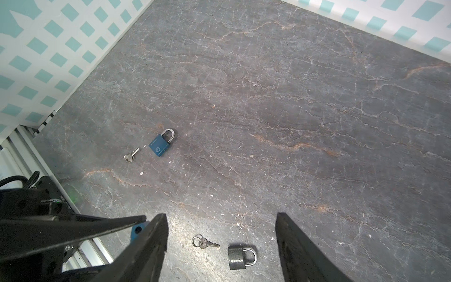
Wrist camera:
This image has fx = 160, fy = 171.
How much must you move, and which ways, to put your fingers on the black padlock near 237,263? I need it in centimetres. No need to be exact. Just the number. Use signs: + is right and up and forward.
+3, -23, +9
What left-right shift would put the TCP in line with the small blue padlock near 158,145? I need it in centimetres. No need to be exact. Just the number. Positive means right.
-14
Distance the end effector must still advance to draw even with the small blue padlock near 158,145? I need it in centimetres. No need to be exact. Just the number.
25
Where does the silver key near 129,158 sit, left or right, with respect to the gripper?
left
